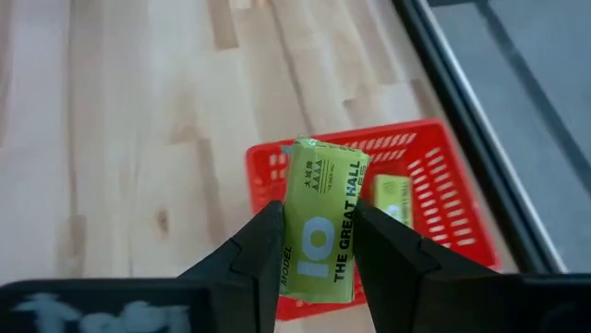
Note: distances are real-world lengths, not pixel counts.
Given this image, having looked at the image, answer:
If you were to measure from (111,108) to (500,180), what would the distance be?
0.358 meters

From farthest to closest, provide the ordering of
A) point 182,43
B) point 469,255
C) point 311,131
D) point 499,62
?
point 499,62 > point 182,43 > point 311,131 > point 469,255

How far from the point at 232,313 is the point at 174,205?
0.227 m

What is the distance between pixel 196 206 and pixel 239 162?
2.08 inches

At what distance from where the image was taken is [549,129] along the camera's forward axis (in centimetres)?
136.9

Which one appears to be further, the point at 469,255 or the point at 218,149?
the point at 218,149

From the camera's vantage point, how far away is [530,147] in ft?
4.364

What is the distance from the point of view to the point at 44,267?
22.8 centimetres

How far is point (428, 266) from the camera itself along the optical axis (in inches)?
2.40

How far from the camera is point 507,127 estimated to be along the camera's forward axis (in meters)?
1.360

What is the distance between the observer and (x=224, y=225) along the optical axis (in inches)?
9.79

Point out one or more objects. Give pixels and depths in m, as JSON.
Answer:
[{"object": "small yellow-green stapler", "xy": [323, 185], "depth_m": 0.103}]

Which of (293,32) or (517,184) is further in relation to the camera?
(293,32)

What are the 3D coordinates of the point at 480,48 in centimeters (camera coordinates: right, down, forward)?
(95.0, -59.5, 151.4)

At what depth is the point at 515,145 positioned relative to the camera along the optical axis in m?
1.328

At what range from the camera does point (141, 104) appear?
11.14 inches

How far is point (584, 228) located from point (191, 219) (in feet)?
5.273

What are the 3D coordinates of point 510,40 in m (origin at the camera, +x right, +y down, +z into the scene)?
(1.124, -0.650, 1.545)
